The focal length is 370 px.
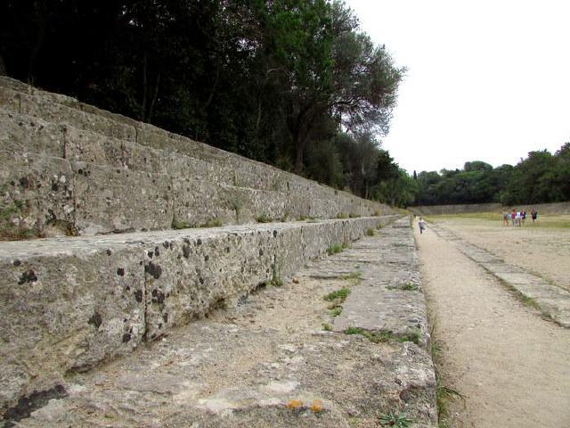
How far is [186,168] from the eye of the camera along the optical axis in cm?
377

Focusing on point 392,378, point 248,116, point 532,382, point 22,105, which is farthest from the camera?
point 248,116

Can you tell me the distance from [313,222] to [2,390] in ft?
14.3

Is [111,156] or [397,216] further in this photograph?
[397,216]

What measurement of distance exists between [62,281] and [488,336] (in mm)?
3231

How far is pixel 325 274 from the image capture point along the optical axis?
133 inches

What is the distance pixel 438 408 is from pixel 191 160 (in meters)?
3.13

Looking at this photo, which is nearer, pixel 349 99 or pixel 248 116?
pixel 248 116

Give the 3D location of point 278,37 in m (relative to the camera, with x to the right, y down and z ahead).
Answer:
(-0.25, -6.64, 14.02)

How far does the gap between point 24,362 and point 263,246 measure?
1687mm

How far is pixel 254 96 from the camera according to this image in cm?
1706

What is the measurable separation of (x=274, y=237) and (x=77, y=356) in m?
1.76

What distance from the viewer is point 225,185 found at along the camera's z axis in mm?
4031

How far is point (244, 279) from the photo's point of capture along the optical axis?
2.29 metres

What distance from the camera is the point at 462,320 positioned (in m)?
3.69

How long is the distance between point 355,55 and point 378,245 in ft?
46.6

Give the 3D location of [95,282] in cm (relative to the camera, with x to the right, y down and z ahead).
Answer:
(-63, 23, 124)

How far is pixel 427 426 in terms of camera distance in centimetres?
111

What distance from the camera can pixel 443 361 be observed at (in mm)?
2508

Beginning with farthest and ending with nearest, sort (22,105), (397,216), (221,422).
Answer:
(397,216) → (22,105) → (221,422)

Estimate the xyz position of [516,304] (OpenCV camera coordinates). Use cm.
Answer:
(275, 108, 442)

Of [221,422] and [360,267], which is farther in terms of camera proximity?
[360,267]

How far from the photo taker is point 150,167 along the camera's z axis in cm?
322
